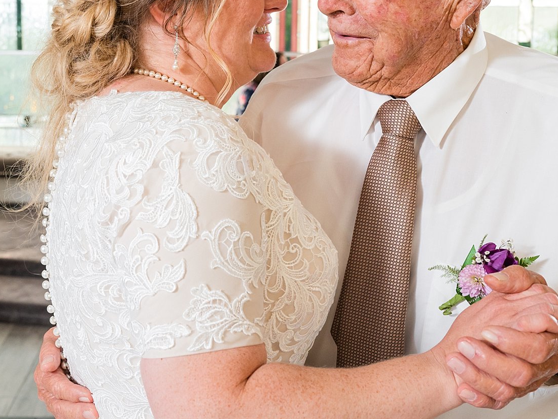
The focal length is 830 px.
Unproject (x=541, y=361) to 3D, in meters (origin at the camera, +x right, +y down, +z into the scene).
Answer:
(0.36, 0.21, 1.18)

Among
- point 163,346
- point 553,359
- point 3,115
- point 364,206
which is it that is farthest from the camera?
point 3,115

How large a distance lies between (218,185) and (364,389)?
0.31 meters

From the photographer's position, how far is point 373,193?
151 cm

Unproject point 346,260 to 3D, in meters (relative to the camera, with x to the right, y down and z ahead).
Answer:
(0.13, 0.10, 1.60)

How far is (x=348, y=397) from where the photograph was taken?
1046 mm

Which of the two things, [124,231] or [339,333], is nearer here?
[124,231]

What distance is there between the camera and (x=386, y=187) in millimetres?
1502

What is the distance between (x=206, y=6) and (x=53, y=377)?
0.71 m

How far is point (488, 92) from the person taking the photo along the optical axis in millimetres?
1558

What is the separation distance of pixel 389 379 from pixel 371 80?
651 mm

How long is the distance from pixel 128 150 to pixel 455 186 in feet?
2.30

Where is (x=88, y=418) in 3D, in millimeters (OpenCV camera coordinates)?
(-320, 350, 1379)

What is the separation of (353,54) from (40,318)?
385 centimetres

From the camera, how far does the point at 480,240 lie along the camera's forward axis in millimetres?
1518

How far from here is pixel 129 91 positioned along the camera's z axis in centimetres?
127

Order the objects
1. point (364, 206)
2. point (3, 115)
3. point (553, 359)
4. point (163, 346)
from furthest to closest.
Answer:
point (3, 115) > point (364, 206) > point (553, 359) > point (163, 346)

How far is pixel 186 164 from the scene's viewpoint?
1.02 meters

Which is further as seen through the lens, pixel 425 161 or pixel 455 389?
pixel 425 161

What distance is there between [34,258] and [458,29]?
4.41 m

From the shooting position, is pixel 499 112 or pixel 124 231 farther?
pixel 499 112

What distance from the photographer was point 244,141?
111cm

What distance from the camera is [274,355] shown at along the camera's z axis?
1.24m
